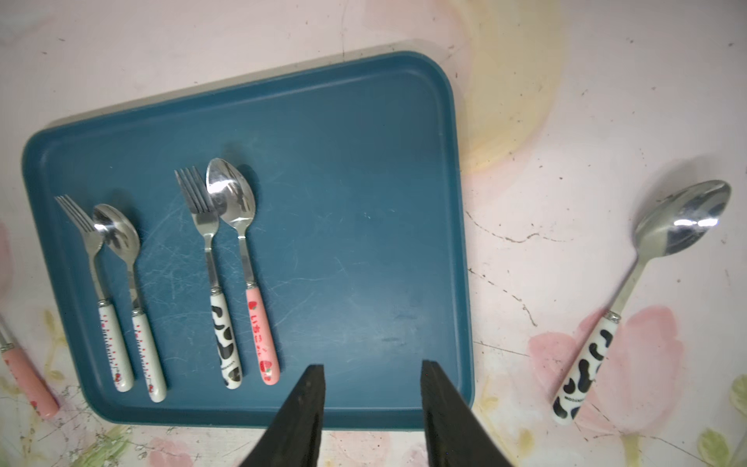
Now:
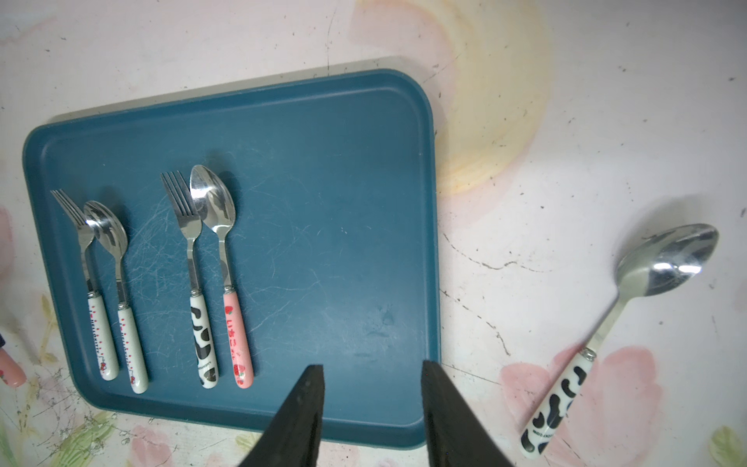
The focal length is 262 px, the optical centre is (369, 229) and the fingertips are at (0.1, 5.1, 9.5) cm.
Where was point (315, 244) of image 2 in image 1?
[338, 232]
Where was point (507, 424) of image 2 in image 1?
[537, 394]
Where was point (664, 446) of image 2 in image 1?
[688, 400]
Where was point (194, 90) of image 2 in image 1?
[206, 85]
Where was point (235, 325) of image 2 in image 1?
[260, 320]
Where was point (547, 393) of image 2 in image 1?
[576, 358]
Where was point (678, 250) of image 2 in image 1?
[697, 207]
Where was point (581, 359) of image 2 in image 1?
[606, 322]
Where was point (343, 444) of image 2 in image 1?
[374, 432]
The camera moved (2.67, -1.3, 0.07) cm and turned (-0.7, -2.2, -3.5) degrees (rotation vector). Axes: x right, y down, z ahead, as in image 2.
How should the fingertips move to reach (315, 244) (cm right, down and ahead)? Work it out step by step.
Same point in image 1: (338, 232)
Lens distortion: small
With the camera's turn undone = (338, 232) rotated by (0.7, 2.2, 3.5) degrees = (348, 227)
Shift in x = 348 - 315 = 33 px
Pixels from centre = 348 - 369 = -21 px
Depth = (focal length · move right - pixels from centre · move ahead) / shift = (262 · 2.67 - (-21) · 0.07) / 33 = (699.54 - (-1.47)) / 33 = 701.01 / 33 = 21.2 cm
Right of the camera = (x - centre x) · depth / focal length = (315 - 369) · 21.2 / 262 = -4.4 cm
Down from the camera = (y - centre y) · depth / focal length = (244 - 229) · 21.2 / 262 = 1.2 cm
Offset = (right, down, depth) - fingertips = (-4.4, 1.2, 21.2) - (0.1, 5.1, 9.5) = (-4.5, -3.9, 11.7) cm
If I closed now, would that point be between the fingertips? no
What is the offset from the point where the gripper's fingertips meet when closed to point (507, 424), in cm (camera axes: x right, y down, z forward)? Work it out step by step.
Same point in image 1: (537, 394)
Lens distortion: small
With the camera's turn undone = (537, 394) rotated by (0.7, 2.2, 3.5) degrees = (540, 404)
Shift in x = 540 - 507 = 33 px
Pixels from centre = 540 - 369 = 171 px
Depth = (focal length · move right - pixels from centre · move ahead) / shift = (262 · 2.67 - 171 · 0.07) / 33 = (699.54 - 11.97) / 33 = 687.57 / 33 = 20.8 cm
Right of the camera ≈ 10.9 cm
Down from the camera ≈ 14.5 cm
Offset = (right, down, depth) - fingertips = (10.9, 14.5, 20.8) - (0.1, 5.1, 9.5) = (10.8, 9.4, 11.3) cm
If I closed now, would that point be between the fingertips? no
